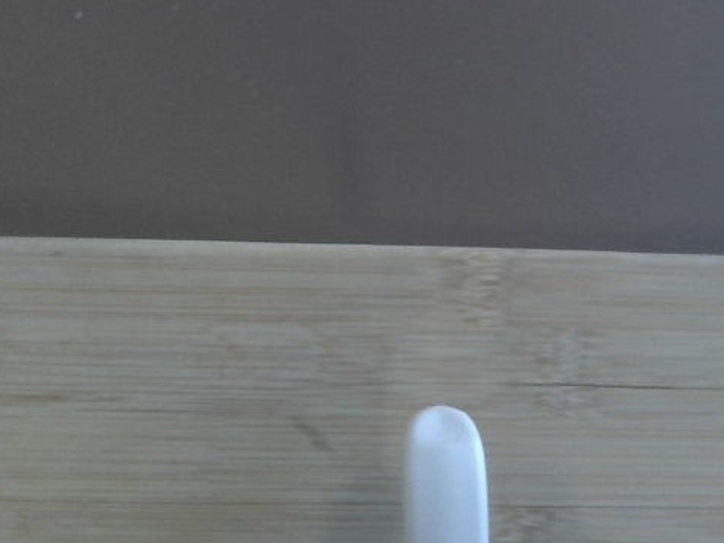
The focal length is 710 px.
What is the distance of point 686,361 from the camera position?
0.178 meters

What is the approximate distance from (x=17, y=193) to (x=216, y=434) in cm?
8.4

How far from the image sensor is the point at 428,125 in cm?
19.3

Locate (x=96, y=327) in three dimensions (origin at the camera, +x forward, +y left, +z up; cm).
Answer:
(17.8, 6.5, -1.4)

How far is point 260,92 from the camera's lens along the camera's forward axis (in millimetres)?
193

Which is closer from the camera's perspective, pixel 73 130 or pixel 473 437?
pixel 473 437

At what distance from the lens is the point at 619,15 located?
0.631 ft

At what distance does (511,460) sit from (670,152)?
0.095 metres

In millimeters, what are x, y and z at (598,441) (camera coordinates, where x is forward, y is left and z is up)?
(178, -60, -43)

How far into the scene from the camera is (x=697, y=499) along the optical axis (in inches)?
7.01

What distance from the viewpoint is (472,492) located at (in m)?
0.138

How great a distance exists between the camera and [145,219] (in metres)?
0.193

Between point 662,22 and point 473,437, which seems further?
point 662,22

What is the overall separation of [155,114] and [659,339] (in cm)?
14.6

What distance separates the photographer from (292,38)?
0.193 meters

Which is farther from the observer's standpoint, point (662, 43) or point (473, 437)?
point (662, 43)

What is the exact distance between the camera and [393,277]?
17.8 cm

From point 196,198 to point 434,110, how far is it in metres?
0.069

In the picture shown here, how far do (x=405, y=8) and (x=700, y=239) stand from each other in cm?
10.4

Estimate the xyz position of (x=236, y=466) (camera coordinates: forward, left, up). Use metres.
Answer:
(0.178, 0.031, -0.048)

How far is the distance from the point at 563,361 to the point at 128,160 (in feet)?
0.415
